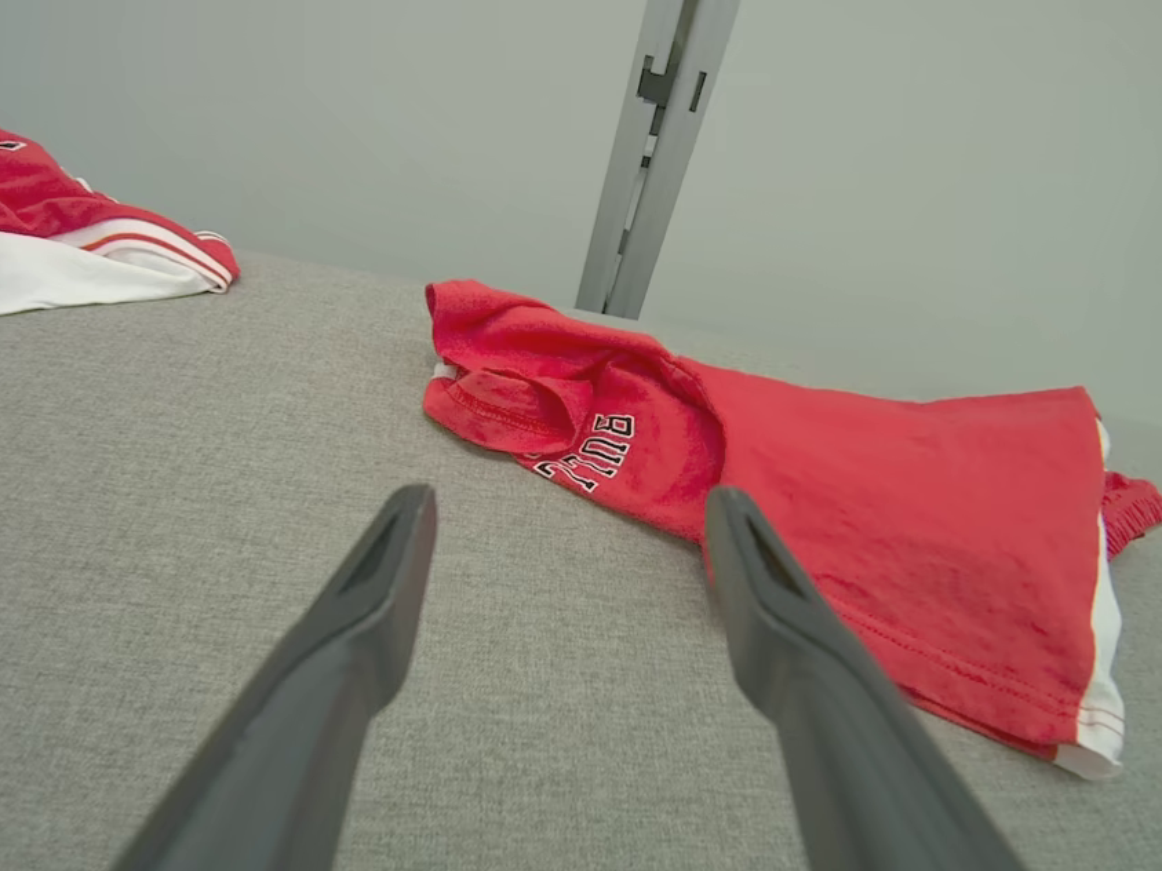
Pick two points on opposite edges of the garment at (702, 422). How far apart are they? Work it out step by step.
Real size ≈ 28.7 cm
Endpoints: (429, 307), (1113, 595)
Apparent size = sqrt((1113 - 429)^2 + (595 - 307)^2) = 742 px
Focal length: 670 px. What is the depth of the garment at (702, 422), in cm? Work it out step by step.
Depth = focal length * real size / apparent size = 670 * 28.7 / 742 = 25.9 cm
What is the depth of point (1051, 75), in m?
0.643
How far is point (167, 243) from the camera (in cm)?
33.5
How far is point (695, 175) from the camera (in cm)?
67.8
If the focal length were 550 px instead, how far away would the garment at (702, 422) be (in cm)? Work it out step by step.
Depth = focal length * real size / apparent size = 550 * 28.7 / 742 = 21.3 cm
